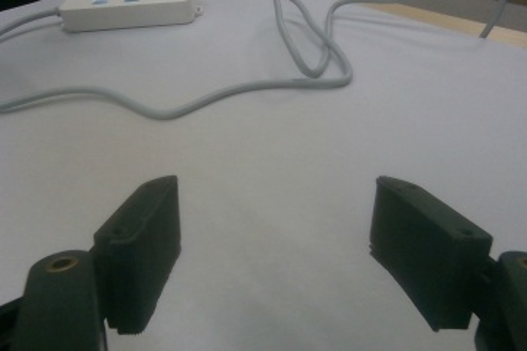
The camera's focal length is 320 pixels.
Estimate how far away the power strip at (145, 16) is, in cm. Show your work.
Physical size: about 16.8 cm
Edge pixels: (60, 16), (198, 16)
Size in pixels = 198 - 60 = 138 px
Depth = focal length * physical size / size in pixels = 320 * 16.8 / 138 = 39.0 cm
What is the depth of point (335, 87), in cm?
29.0
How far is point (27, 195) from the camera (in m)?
0.219
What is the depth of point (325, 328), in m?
0.157
